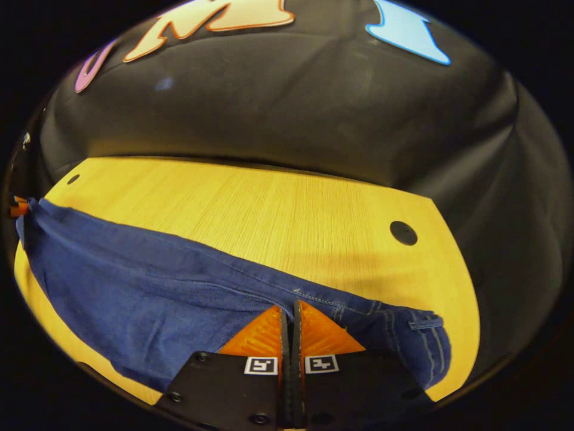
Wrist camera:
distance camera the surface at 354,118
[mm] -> From the lens, the surface at 354,118 is about 269 millimetres away.
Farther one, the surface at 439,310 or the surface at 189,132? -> Of the surface at 439,310 and the surface at 189,132, the one sitting further away is the surface at 189,132.
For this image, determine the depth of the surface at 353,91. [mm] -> The depth of the surface at 353,91 is 229 millimetres.
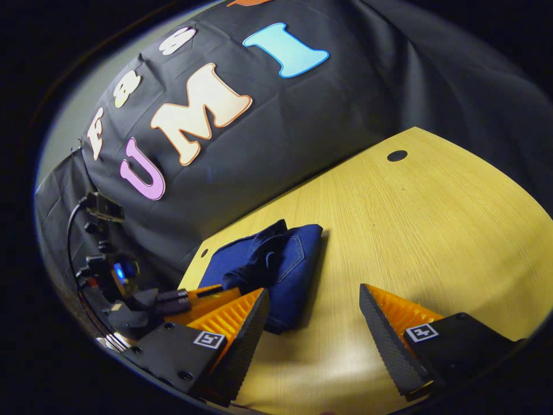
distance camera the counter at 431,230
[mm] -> From the lens, the counter at 431,230 is about 203 millimetres away.
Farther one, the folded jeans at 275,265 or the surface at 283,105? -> Of the folded jeans at 275,265 and the surface at 283,105, the one sitting further away is the surface at 283,105.
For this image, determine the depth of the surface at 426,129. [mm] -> The depth of the surface at 426,129 is 441 millimetres.
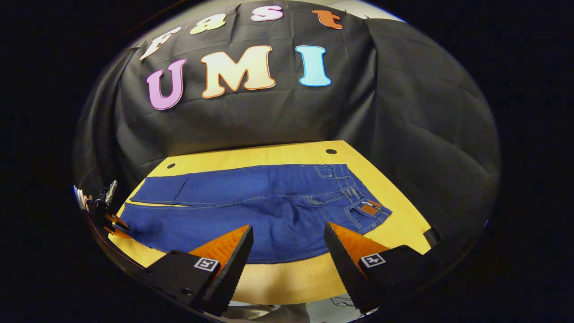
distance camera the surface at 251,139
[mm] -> From the lens, the surface at 251,139 is about 717 millimetres away.
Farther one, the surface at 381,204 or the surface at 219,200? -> Of the surface at 381,204 and the surface at 219,200, the one sitting further away is the surface at 219,200.
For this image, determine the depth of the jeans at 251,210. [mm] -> The depth of the jeans at 251,210 is 362 millimetres.
